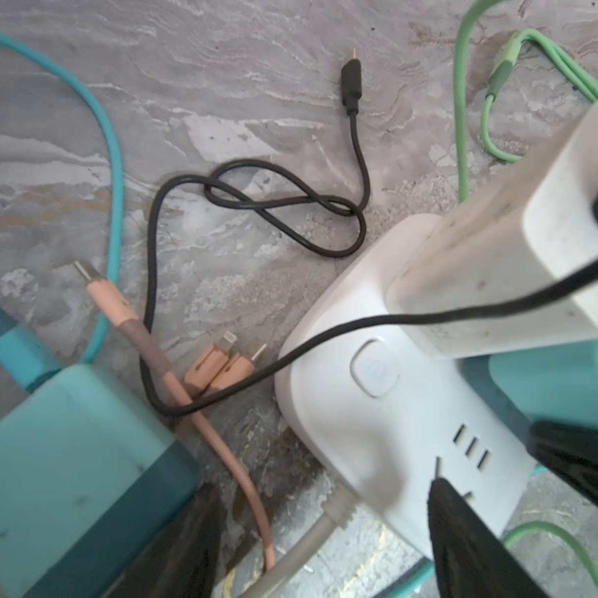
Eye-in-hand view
Query: tool tip to the teal plug at (x=12, y=343), distance please
Report lengths in centimeters.
Result: 9.3 centimetres
